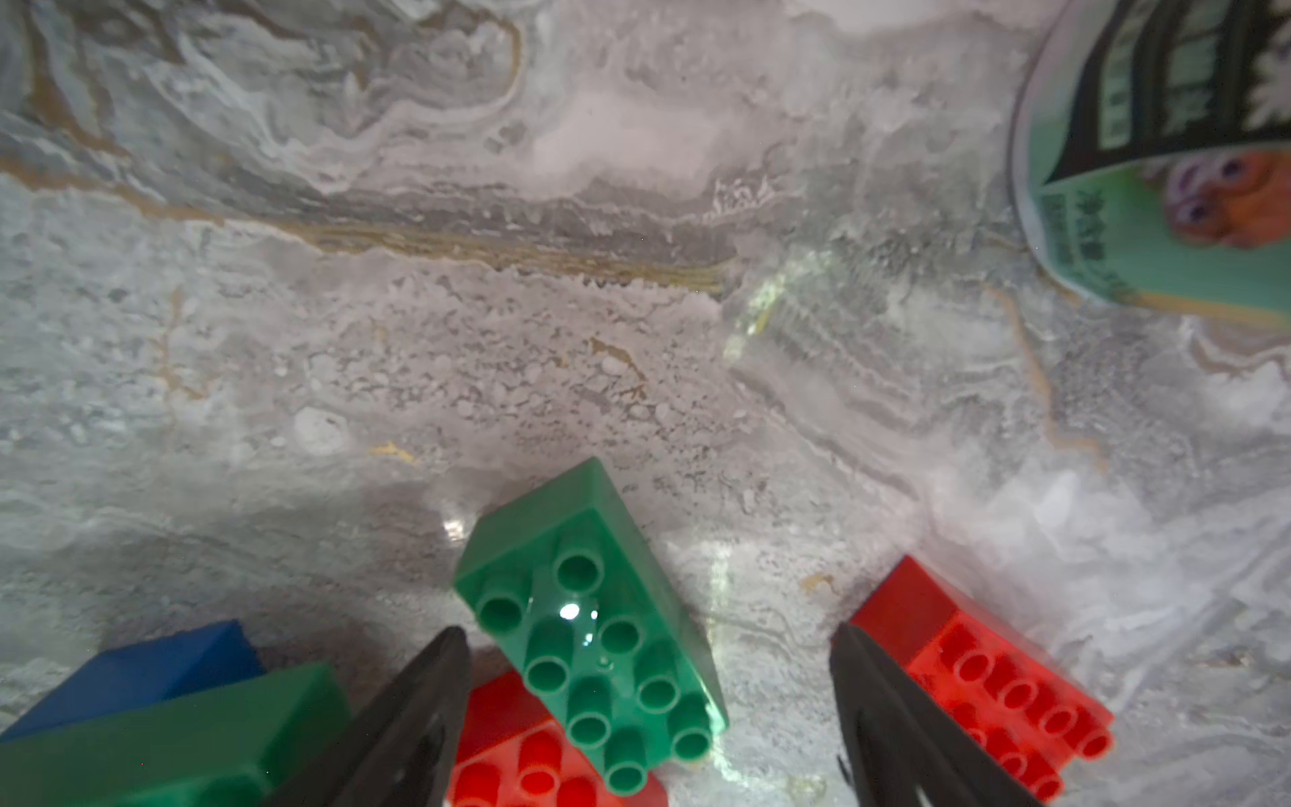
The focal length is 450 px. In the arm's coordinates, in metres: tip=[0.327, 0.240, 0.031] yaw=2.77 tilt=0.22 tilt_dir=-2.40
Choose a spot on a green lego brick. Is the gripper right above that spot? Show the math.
Green lego brick: at (562, 584)
Where the gripper would land: (649, 654)
Offset right in the image ≈ -0.016 m
Offset up in the image ≈ 0.022 m
Image right, in the arm's axes = (cos(yaw), sin(yaw)) = (cos(2.77), sin(2.77)) = (-0.932, 0.363)
Image up, in the arm's axes = (-sin(yaw), cos(yaw)) = (-0.363, -0.932)
Move = offset right × image right + offset up × image up = -0.016 × (-0.932, 0.363) + 0.022 × (-0.363, -0.932) = (0.007, -0.026) m
Goal = tip + move = (0.327, 0.240) + (0.007, -0.026) = (0.334, 0.214) m
Length of the move = √(0.007² + (-0.026)²) = 0.027 m
Lined up (within 0.02 m)? 0.027 ≥ 0.02, so no
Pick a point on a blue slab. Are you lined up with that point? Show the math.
Blue slab: at (145, 674)
Where the gripper would land: (649, 654)
Offset right in the image ≈ -0.105 m
Offset up in the image ≈ -0.004 m
Image right, in the arm's axes = (cos(yaw), sin(yaw)) = (cos(2.77), sin(2.77)) = (-0.932, 0.363)
Image up, in the arm's axes = (-sin(yaw), cos(yaw)) = (-0.363, -0.932)
Move = offset right × image right + offset up × image up = -0.105 × (-0.932, 0.363) + (-0.004) × (-0.363, -0.932) = (0.099, -0.034) m
Goal = tip + move = (0.327, 0.240) + (0.099, -0.034) = (0.426, 0.206) m
Length of the move = √(0.099² + (-0.034)²) = 0.105 m
Lined up (within 0.02 m)? 0.105 ≥ 0.02, so no
